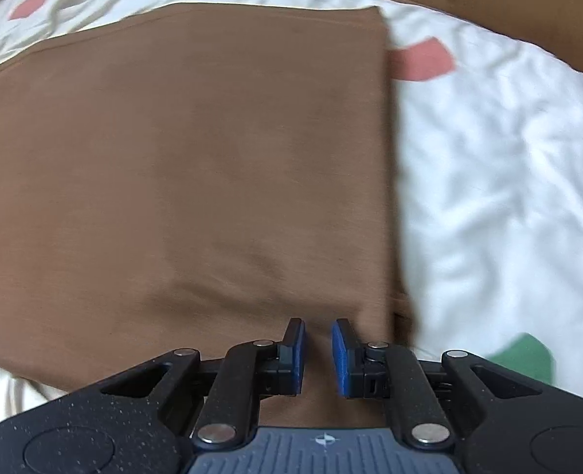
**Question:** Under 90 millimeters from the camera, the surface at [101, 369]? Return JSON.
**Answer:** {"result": false}

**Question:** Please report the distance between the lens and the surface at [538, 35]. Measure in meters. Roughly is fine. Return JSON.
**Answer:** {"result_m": 0.27}

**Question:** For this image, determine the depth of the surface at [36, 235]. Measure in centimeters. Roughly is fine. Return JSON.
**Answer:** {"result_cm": 22}

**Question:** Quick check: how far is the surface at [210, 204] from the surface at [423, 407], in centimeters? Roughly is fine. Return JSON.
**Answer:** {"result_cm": 18}

